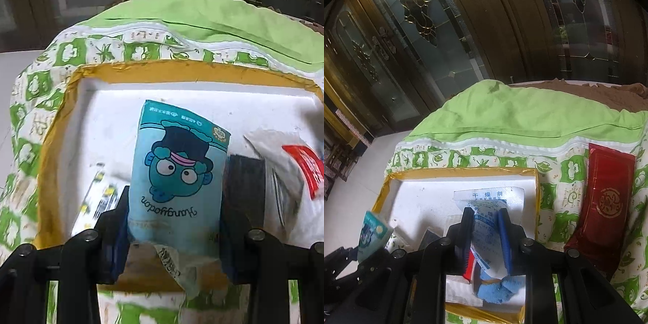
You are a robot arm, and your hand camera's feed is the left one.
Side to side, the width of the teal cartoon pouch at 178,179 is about 0.042 meters.
